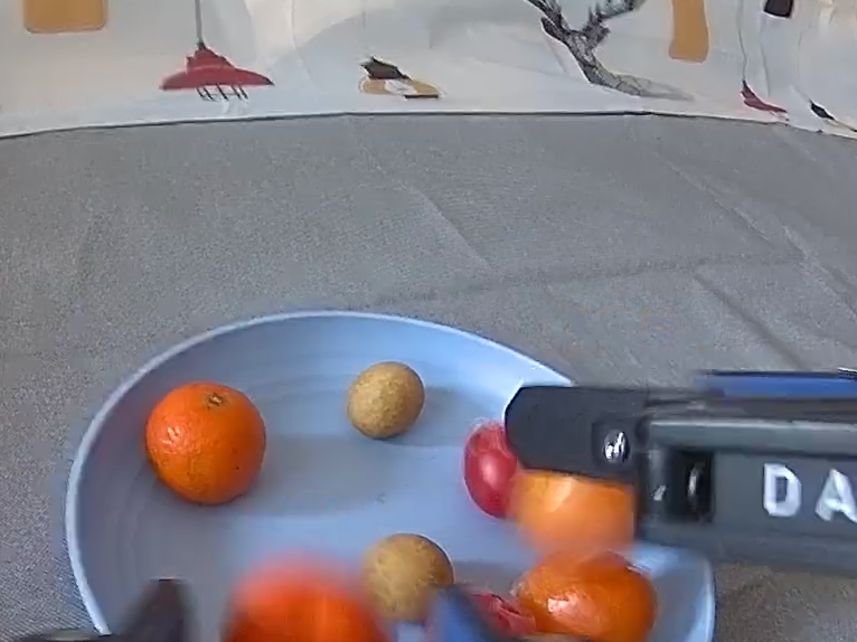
To set a cup at the far left of the pair in the image, next to which object should it go, the red fruit at (483, 483) or the orange at (204, 433)? Answer in JSON.
=> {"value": "the orange"}
Which direction, left or right, is a sideways-moving arm going if it passes over the red fruit at (483, 483) before the orange at (204, 433)? Answer in JSON.
=> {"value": "left"}
